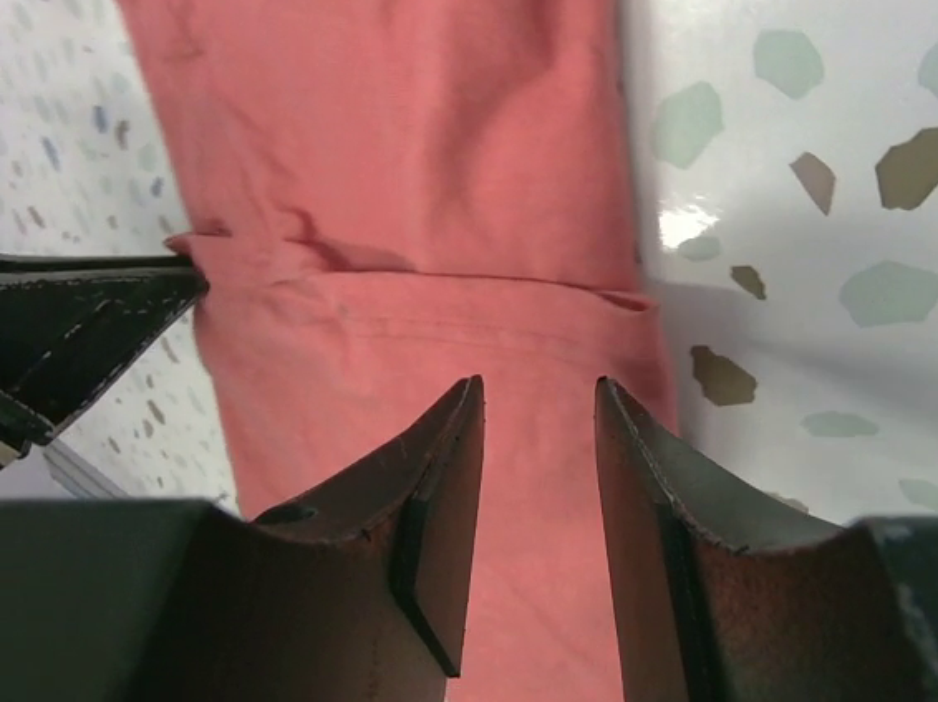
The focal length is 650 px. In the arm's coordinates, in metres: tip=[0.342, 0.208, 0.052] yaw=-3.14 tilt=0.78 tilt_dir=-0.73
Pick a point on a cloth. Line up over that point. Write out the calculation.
Cloth: at (385, 81)
Going straight down, the gripper lands at: (599, 353)
Gap right in the image ≈ -0.072 m
Gap up in the image ≈ 0.065 m
Image right, in the arm's axes = (cos(yaw), sin(yaw)) = (cos(-3.14), sin(-3.14)) = (-1.000, -0.002)
Image up, in the arm's axes = (-sin(yaw), cos(yaw)) = (0.002, -1.000)
Move = gap right × image right + gap up × image up = -0.072 × (-1.000, -0.002) + 0.065 × (0.002, -1.000) = (0.072, -0.065) m
New position = tip + move = (0.342, 0.208) + (0.072, -0.065) = (0.414, 0.143) m
Distance to move = √(0.072² + (-0.065)²) = 0.097 m
Lined up already (within 0.02 m)? 0.097 ≥ 0.02, so no
